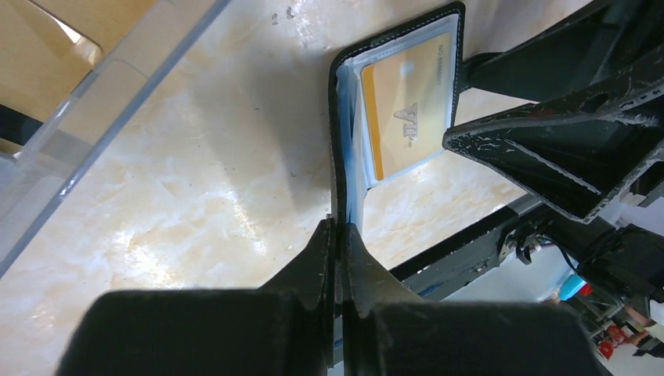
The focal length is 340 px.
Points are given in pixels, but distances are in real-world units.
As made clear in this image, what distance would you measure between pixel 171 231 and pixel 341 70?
0.124 meters

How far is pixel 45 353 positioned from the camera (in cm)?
19.7

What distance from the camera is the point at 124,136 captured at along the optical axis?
141mm

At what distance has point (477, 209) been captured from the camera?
13.99 inches

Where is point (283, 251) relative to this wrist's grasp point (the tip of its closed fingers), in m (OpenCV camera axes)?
(-0.039, 0.027, 0.094)

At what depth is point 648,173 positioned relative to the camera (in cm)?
14.8

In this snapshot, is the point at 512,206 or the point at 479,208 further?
the point at 512,206

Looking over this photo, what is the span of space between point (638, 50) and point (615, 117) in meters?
0.073

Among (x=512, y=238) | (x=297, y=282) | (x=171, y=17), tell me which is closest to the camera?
(x=297, y=282)

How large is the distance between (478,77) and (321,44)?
11.0 cm

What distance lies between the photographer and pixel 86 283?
0.588ft

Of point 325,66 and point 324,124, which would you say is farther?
point 324,124

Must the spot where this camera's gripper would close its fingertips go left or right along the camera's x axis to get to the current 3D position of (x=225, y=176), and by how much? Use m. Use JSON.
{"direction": "left", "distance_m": 0.059}

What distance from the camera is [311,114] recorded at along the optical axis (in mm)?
179

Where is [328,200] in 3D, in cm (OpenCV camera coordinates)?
(-0.6, 0.9, 23.1)

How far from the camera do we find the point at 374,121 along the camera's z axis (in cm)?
19.3

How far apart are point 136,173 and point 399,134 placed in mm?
145

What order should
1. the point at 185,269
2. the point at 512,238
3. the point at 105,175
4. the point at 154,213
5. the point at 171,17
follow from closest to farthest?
the point at 171,17, the point at 105,175, the point at 154,213, the point at 185,269, the point at 512,238

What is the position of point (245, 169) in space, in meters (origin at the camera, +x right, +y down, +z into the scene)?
(-0.049, -0.010, 0.181)

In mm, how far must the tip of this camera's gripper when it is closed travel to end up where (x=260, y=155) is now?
63

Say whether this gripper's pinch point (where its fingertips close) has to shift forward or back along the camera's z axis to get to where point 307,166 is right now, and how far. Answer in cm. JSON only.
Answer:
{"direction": "forward", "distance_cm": 5.2}

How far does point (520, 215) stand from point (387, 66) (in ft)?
1.080

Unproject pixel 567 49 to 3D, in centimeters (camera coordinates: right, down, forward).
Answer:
(11.9, -7.1, 17.3)

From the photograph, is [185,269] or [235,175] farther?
[185,269]

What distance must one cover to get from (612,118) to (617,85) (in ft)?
0.038

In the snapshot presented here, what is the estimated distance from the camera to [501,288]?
0.592m

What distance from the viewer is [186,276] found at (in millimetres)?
212
